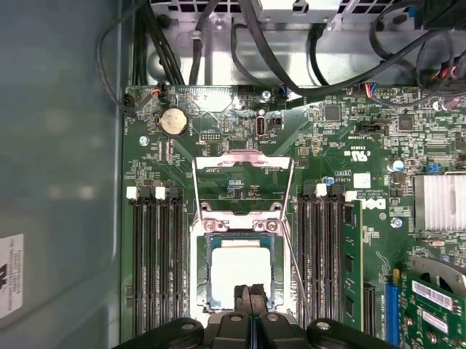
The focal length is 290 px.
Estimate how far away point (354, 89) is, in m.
0.227
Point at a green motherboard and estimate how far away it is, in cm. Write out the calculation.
Position in the image: (350, 154)
Edge pixels: (123, 214), (419, 218)
Size in the image = sqrt((419 - 123)^2 + (218 - 214)^2) = 296 px
Physical size ≈ 22.8 cm
Depth = focal length * physical size / size in the image = 290 * 22.8 / 296 = 22.3 cm
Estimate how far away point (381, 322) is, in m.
0.218
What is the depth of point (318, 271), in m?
0.218
